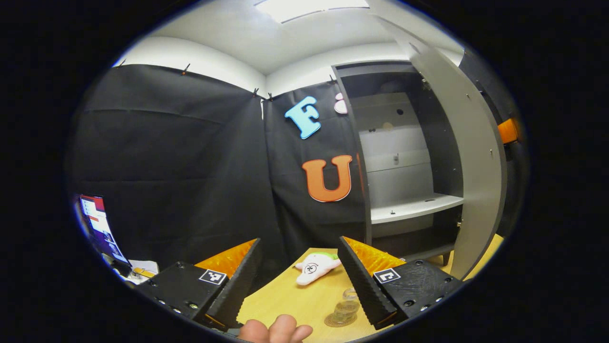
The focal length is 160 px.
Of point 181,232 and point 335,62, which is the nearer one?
point 181,232

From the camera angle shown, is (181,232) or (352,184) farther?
(352,184)

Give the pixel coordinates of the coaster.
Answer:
(339,320)

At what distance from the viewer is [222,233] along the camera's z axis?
26.08 inches

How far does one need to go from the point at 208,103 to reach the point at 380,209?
3.554 ft

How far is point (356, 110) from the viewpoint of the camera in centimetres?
67.5

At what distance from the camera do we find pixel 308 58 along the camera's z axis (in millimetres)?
1400

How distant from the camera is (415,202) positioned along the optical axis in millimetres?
523

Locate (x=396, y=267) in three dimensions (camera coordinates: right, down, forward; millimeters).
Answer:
(60, 69, 66)

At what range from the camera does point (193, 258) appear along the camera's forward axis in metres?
0.494

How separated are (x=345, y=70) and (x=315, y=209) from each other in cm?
82.1

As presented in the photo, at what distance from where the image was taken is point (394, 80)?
1.464ft

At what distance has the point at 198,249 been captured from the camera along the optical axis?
0.532m

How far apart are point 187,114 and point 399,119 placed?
3.524 feet

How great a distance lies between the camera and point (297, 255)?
91.6 centimetres

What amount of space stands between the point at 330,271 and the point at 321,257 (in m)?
0.108

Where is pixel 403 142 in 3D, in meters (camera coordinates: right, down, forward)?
(0.457, -0.156, 0.578)
